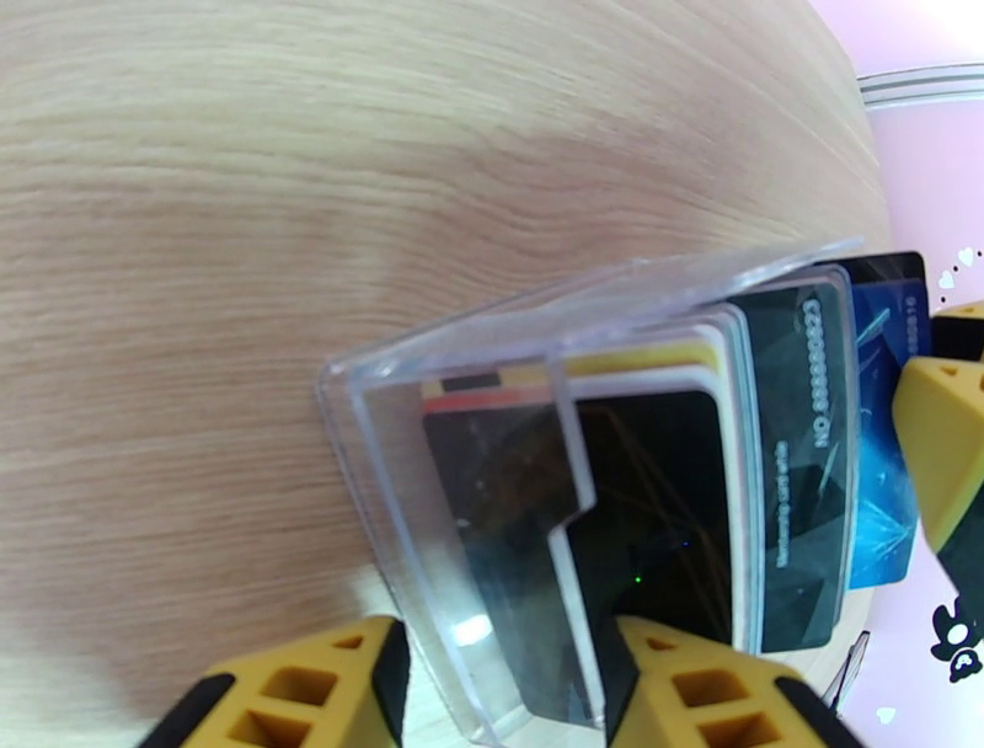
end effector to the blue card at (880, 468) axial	2 cm
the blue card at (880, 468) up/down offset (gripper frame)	2 cm up
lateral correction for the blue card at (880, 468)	right
